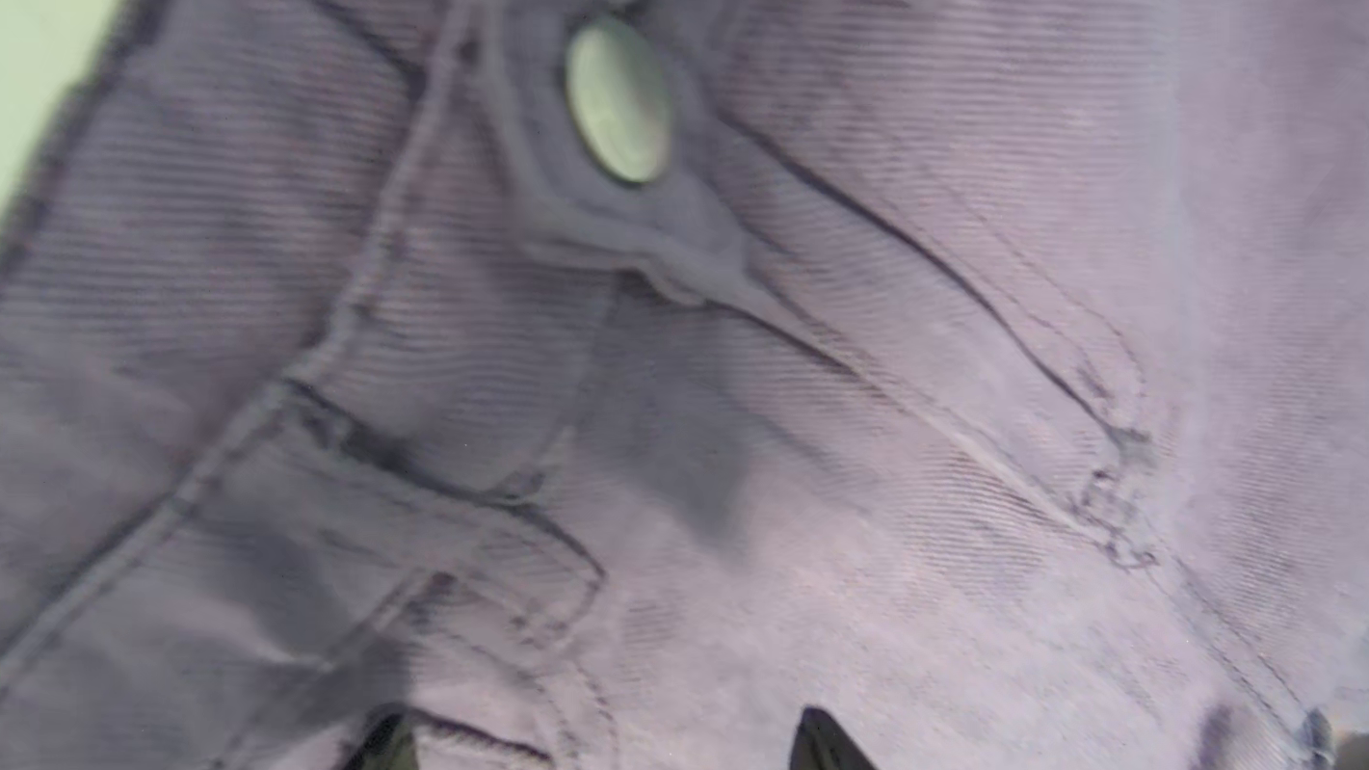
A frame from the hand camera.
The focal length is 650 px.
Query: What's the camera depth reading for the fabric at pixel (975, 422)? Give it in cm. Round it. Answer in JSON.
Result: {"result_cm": 14}
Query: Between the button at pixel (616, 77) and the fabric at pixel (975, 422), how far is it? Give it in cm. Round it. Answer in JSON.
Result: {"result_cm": 10}
